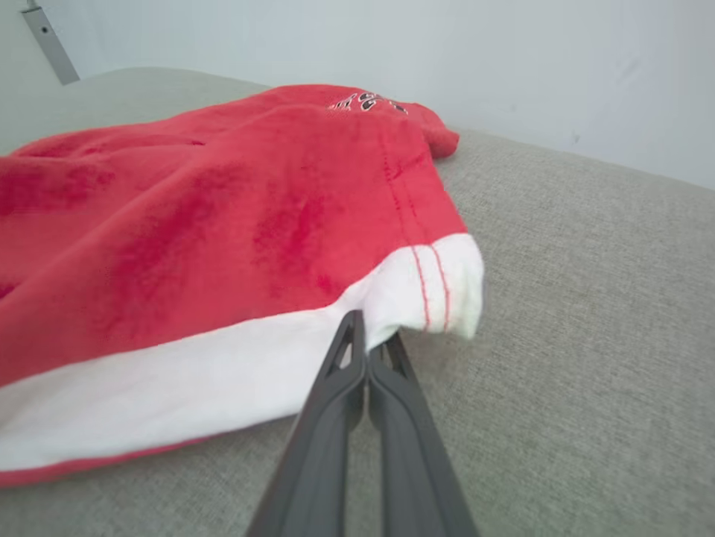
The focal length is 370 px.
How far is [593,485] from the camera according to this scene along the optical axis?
10.8cm

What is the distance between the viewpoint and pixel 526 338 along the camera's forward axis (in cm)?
14.1

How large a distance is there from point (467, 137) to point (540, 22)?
278 mm

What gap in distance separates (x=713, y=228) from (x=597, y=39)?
0.32 meters

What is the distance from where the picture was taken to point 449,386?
0.435 ft

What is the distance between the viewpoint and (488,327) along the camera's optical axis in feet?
0.48

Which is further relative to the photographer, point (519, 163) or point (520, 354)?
point (519, 163)

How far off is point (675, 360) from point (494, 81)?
0.45m

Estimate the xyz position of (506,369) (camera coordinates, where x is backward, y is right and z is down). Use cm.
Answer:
(-13.4, 5.5, 3.7)

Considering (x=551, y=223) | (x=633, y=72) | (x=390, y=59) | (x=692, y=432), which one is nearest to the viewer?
(x=692, y=432)

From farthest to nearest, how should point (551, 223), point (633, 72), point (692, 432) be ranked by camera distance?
point (633, 72) > point (551, 223) > point (692, 432)

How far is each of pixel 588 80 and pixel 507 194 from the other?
335 millimetres

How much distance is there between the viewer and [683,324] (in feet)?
0.45

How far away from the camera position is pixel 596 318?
14.3cm

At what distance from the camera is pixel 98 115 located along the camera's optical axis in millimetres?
333

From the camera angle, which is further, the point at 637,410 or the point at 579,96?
the point at 579,96

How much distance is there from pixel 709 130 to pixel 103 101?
635 mm

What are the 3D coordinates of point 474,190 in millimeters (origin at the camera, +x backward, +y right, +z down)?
(-203, 66, -44)

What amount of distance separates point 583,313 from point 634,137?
41.1 centimetres

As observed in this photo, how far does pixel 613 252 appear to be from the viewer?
165 millimetres

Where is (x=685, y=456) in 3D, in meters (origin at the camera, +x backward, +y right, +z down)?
(-0.109, 0.104, 0.060)

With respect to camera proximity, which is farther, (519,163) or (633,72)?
(633,72)

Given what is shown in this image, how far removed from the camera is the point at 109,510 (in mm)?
121
